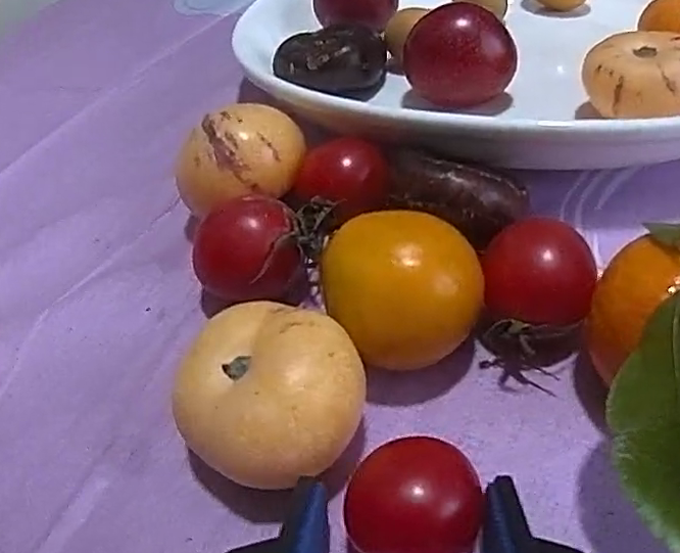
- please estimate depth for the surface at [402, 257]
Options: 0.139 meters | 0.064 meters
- 0.139 meters
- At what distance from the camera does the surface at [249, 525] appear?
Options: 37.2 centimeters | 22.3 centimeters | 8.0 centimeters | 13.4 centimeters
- 13.4 centimeters
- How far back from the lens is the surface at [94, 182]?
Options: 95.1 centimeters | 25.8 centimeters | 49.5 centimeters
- 25.8 centimeters
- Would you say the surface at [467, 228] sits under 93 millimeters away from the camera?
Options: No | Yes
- No
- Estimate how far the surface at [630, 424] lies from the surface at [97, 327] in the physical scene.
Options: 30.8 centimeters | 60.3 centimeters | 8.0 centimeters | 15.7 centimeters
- 15.7 centimeters
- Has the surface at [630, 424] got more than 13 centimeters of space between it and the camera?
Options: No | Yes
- No
